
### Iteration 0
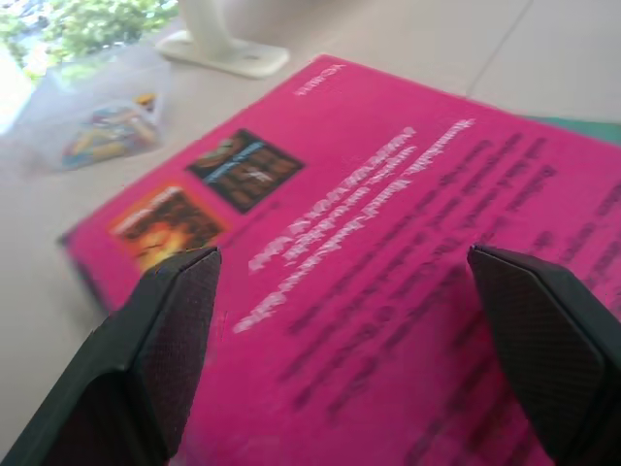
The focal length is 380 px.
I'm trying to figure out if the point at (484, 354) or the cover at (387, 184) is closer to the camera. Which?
The point at (484, 354).
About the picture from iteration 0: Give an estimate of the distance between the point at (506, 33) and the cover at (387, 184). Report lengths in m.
Around 0.256 m.

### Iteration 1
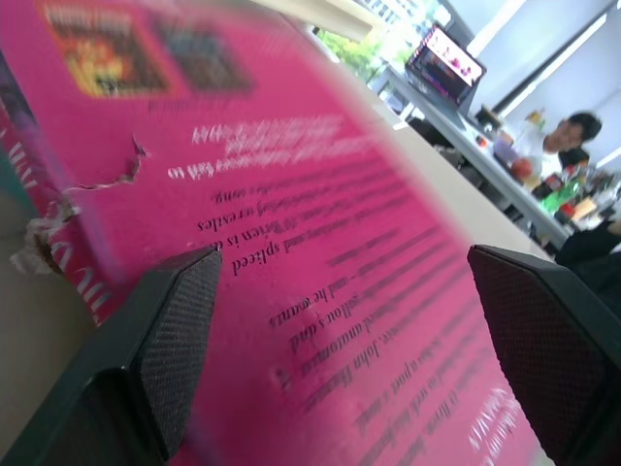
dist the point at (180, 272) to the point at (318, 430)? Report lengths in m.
Around 0.059 m.
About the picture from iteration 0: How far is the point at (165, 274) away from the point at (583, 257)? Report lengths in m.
Around 0.104 m.
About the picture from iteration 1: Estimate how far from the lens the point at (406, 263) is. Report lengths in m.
Around 0.172 m.

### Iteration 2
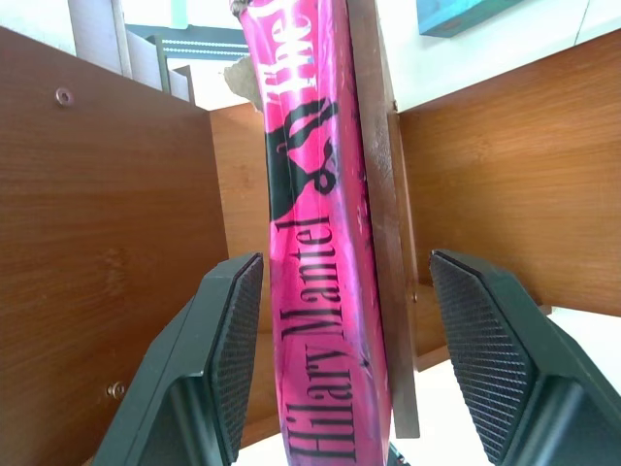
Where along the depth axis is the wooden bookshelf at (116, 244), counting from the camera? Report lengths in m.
Around 0.196 m.
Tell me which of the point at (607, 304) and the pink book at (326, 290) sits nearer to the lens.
The pink book at (326, 290).
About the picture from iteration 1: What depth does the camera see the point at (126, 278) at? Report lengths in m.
Around 0.096 m.
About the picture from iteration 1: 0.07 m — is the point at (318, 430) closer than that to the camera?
No.
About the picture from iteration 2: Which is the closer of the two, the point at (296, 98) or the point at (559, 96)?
The point at (296, 98).
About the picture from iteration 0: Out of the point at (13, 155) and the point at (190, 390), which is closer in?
The point at (190, 390).
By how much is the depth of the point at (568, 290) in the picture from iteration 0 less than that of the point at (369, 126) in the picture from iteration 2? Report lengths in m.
0.038 m.
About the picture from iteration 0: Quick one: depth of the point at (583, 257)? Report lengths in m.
Around 0.100 m.
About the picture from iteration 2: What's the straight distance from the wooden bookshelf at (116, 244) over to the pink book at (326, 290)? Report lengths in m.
Around 0.145 m.
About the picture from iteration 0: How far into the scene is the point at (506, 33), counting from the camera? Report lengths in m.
Around 0.298 m.
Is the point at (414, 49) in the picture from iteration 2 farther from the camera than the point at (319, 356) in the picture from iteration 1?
Yes.
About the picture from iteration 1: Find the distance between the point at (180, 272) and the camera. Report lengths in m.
Around 0.077 m.
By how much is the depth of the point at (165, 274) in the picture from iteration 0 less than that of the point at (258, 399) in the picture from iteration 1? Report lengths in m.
0.021 m.
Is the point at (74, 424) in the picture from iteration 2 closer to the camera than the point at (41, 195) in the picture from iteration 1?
No.
